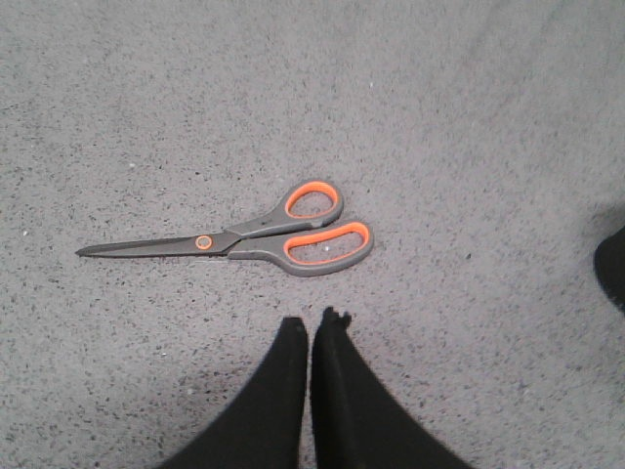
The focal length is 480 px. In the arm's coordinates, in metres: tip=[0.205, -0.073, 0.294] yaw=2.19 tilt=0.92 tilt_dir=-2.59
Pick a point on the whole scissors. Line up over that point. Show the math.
Whole scissors: pixel (268, 238)
Going straight down, the gripper lands at: (269, 446)
Offset right in the image ≈ -0.009 m
Offset up in the image ≈ 0.130 m
Image right, in the arm's axes = (cos(yaw), sin(yaw)) = (cos(2.19), sin(2.19)) = (-0.580, 0.814)
Image up, in the arm's axes = (-sin(yaw), cos(yaw)) = (-0.814, -0.580)
Move = offset right × image right + offset up × image up = -0.009 × (-0.580, 0.814) + 0.130 × (-0.814, -0.580) = (-0.101, -0.083) m
Goal = tip + move = (0.205, -0.073) + (-0.101, -0.083) = (0.104, -0.156) m
Length of the move = √((-0.101)² + (-0.083)²) = 0.131 m
Lined up before moving (within 0.02 m)? 0.131 ≥ 0.02, so no
